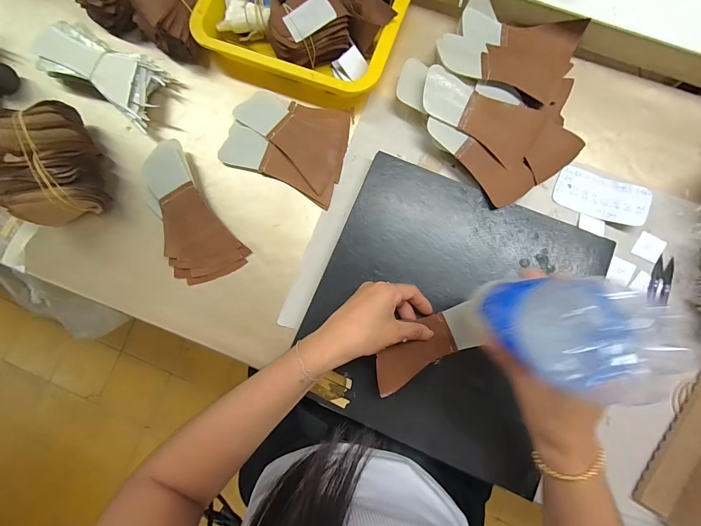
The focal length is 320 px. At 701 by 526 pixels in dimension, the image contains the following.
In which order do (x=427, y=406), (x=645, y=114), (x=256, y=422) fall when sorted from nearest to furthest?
(x=256, y=422) → (x=427, y=406) → (x=645, y=114)

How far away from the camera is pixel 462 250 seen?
382 millimetres

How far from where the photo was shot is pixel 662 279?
382mm

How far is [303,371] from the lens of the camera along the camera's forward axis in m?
0.295

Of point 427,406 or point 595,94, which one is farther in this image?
point 595,94

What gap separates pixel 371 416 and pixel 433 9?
52.3cm

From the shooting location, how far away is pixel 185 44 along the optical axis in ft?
1.377

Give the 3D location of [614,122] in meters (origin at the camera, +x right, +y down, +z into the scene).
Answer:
(0.339, -0.180, 0.412)

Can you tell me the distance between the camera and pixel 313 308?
15.20 inches

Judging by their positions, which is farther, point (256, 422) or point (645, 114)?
point (645, 114)

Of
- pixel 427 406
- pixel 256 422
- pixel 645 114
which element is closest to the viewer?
pixel 256 422

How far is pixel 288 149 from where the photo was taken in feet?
1.369

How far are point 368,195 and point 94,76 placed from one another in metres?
0.383

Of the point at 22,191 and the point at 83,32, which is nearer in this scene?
the point at 22,191

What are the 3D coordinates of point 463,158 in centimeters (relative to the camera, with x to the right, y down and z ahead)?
(13.7, -12.6, 38.8)

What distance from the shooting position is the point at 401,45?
0.438 meters

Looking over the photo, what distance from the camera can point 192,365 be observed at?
115.3 cm

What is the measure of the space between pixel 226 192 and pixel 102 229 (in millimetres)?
178

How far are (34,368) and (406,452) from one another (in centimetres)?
135.9

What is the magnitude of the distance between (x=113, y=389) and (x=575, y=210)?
4.846 ft

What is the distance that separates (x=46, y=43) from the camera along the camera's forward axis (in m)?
0.418

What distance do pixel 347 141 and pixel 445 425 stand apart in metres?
0.367

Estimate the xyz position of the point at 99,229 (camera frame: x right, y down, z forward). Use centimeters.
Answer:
(-34.0, -4.5, 43.4)
